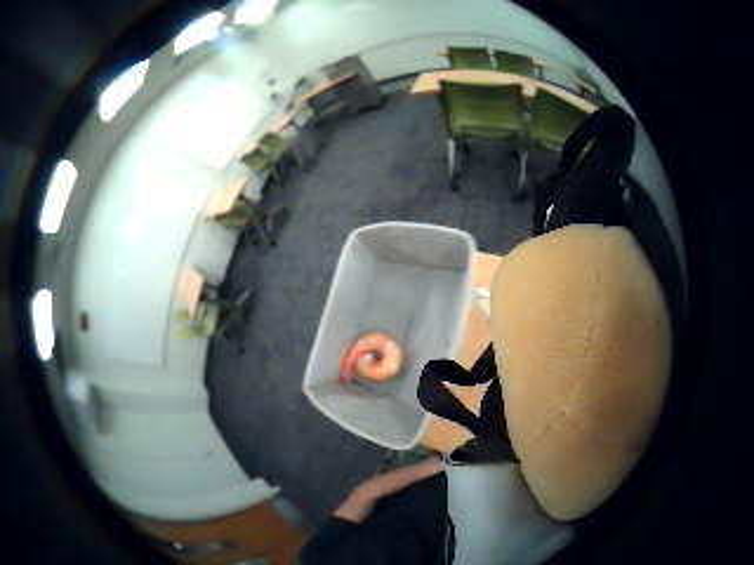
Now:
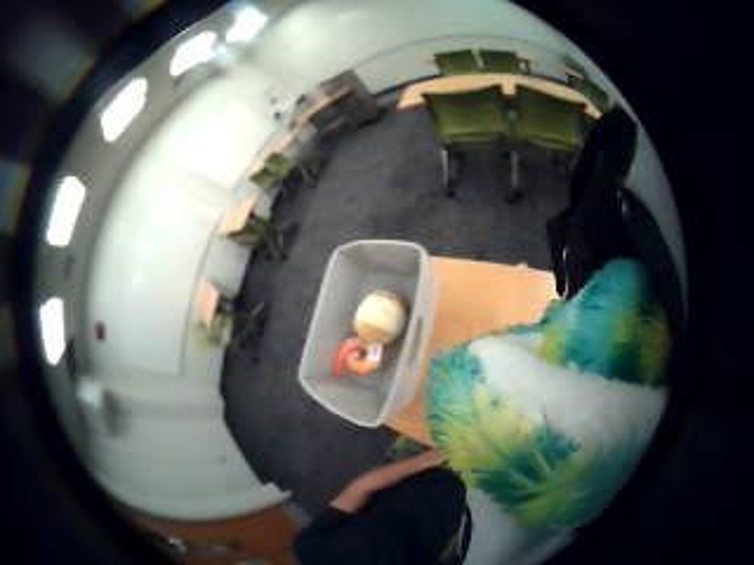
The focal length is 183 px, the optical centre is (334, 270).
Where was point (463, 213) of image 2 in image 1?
[465, 208]
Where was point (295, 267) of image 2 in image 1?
[285, 254]
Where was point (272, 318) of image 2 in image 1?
[258, 308]
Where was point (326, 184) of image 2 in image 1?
[321, 169]
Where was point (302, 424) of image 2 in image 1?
[291, 419]
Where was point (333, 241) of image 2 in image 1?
[327, 228]
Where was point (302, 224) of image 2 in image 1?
[294, 210]
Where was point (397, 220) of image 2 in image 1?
[396, 210]
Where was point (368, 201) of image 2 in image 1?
[367, 189]
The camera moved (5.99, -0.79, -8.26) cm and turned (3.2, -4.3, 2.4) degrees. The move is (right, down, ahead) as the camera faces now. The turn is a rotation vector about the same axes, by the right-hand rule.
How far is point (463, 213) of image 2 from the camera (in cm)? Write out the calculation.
In image 1: (465, 208)
Lens distortion: too large to triangulate
Depth by eye ≈ 111.1 cm
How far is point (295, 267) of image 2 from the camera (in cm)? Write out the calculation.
In image 1: (285, 254)
Lens distortion: small
With the camera's turn undone = (285, 254) rotated by (-3.2, 4.3, -2.4) degrees = (299, 266)
Disparity in x = 299 - 295 = 4 px, too small to triangulate
Depth by eye ≈ 195.0 cm
